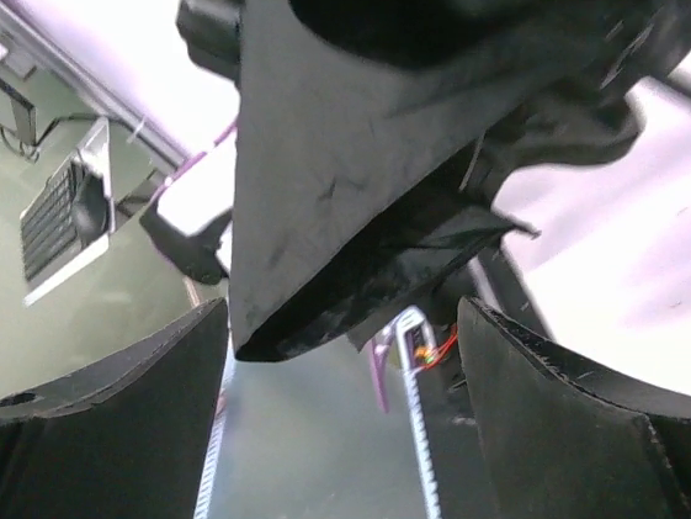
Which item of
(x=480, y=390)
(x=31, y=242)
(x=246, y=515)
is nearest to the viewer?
(x=480, y=390)

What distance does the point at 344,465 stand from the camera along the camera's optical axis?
1.763ft

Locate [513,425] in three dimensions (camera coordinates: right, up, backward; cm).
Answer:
(4.1, -4.0, -11.7)

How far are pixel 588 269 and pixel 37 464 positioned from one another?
0.512 m

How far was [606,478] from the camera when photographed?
0.260ft

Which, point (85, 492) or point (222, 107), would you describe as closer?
point (85, 492)

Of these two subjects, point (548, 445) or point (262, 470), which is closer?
point (548, 445)

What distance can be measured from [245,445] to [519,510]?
640 mm

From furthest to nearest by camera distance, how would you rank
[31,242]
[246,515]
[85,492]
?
[31,242] → [246,515] → [85,492]

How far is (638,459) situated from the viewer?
70 mm

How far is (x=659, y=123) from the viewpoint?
21.13 inches

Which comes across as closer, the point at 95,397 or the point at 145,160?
the point at 95,397

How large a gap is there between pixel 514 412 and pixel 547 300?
419 millimetres

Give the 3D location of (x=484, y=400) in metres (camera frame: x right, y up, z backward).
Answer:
(0.040, -0.040, -0.139)

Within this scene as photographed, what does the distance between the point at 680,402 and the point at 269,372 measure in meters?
0.735

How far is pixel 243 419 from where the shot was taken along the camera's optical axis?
0.740 meters

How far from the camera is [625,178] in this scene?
52.5 centimetres

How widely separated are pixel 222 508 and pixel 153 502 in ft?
2.021

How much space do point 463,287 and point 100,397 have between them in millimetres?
549

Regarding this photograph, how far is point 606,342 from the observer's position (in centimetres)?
42.8

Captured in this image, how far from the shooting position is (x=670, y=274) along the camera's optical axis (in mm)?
424

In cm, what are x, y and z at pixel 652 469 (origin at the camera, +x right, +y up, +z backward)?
(4.4, -3.0, -6.8)

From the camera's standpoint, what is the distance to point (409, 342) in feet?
1.937
